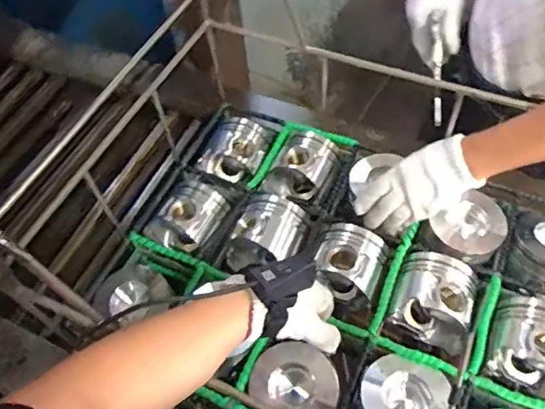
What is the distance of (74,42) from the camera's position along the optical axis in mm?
1135

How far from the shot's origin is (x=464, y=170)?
2.209ft

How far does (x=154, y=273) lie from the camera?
0.778 m

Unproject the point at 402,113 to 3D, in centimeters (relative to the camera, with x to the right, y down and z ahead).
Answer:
(33.3, -23.3, 125.6)

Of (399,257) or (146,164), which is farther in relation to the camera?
(146,164)

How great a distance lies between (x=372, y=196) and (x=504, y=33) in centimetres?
28.9

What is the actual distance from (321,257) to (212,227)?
190mm

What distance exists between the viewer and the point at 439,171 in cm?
68.9

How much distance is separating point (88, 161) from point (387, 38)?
811 millimetres

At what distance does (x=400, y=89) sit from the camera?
1.240 metres

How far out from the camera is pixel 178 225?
78.4cm

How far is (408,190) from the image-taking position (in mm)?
700

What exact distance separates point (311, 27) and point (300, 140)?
56.9 centimetres

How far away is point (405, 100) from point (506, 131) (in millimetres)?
639

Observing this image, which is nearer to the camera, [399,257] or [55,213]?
[399,257]

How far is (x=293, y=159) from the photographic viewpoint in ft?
2.696

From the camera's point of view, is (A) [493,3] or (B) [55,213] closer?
(A) [493,3]

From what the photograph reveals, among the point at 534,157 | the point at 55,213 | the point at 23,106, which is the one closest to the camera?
the point at 534,157

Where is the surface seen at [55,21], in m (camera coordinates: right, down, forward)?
(-0.489, -0.411, 1.107)

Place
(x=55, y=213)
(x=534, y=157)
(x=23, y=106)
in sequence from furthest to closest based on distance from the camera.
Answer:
(x=23, y=106)
(x=55, y=213)
(x=534, y=157)

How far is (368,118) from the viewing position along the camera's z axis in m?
1.293

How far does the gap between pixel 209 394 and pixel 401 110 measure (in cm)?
89.3

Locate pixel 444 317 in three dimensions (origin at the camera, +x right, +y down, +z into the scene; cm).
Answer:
(23.7, 15.6, 67.9)
